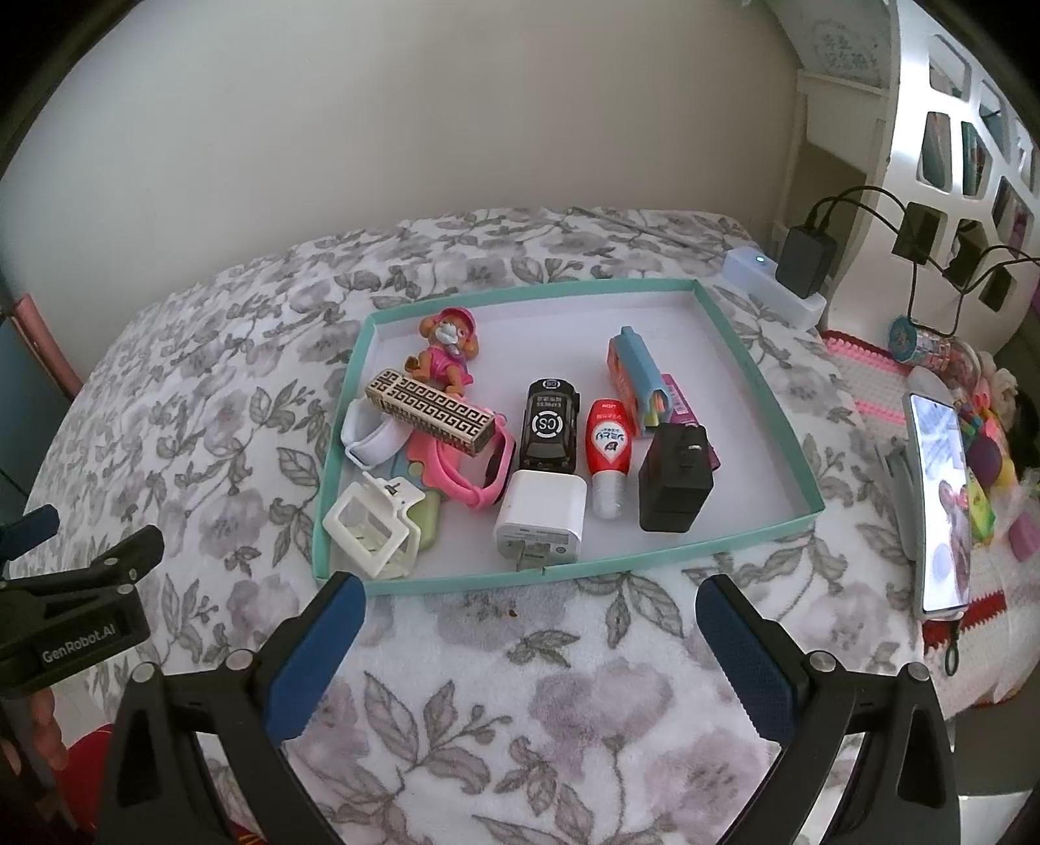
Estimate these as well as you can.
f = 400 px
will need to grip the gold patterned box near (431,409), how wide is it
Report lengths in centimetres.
2.5 centimetres
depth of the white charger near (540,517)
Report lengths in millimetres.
187 millimetres
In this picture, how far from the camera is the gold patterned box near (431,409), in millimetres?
207 millimetres
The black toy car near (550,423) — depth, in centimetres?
22.8 centimetres
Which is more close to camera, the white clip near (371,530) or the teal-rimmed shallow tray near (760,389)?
the white clip
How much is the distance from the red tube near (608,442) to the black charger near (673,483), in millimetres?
58 millimetres
